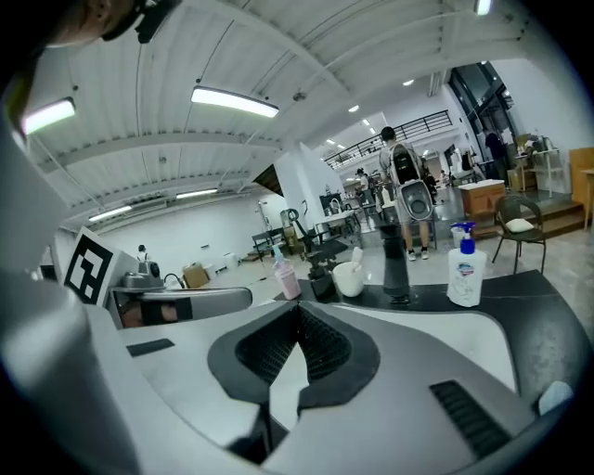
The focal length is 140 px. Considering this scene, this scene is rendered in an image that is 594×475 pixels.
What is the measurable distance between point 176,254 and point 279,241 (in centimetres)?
347.6

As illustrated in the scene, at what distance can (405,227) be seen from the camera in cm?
154.5

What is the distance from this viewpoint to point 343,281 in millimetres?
360

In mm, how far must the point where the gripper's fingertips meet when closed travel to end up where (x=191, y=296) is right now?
88

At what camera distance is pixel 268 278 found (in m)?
2.733

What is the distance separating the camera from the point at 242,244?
5.369 m

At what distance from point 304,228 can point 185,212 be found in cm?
412.9

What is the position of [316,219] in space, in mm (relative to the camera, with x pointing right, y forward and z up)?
(381, 3040, 287)

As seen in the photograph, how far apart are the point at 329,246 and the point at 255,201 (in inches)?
194.88

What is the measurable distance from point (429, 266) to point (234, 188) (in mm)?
5838

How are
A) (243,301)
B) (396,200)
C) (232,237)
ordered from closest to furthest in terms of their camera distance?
1. (243,301)
2. (396,200)
3. (232,237)

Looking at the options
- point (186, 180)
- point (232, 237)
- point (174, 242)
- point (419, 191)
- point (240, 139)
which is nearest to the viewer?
point (419, 191)

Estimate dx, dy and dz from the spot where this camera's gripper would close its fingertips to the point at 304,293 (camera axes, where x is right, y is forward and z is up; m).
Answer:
(0.026, 0.365, -0.163)

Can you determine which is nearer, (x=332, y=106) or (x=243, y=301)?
(x=243, y=301)

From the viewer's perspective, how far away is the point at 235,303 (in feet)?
0.406

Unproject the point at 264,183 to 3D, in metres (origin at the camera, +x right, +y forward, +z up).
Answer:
(-1.262, 4.901, 1.805)

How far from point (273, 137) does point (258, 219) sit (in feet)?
12.060

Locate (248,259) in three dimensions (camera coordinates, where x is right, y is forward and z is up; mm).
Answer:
(-1850, 4856, -970)

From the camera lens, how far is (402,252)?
0.842ft

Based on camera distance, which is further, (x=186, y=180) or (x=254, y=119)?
(x=186, y=180)

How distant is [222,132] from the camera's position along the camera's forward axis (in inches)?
80.18

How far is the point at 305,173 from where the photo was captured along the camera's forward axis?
9.526 ft

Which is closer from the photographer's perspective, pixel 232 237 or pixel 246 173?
pixel 246 173

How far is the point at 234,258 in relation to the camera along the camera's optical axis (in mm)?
4671

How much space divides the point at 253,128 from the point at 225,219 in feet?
12.140

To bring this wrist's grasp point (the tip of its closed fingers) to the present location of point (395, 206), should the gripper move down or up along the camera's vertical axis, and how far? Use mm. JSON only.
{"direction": "up", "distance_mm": 397}

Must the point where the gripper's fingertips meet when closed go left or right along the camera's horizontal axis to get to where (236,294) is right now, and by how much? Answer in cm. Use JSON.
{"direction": "left", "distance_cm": 5.7}
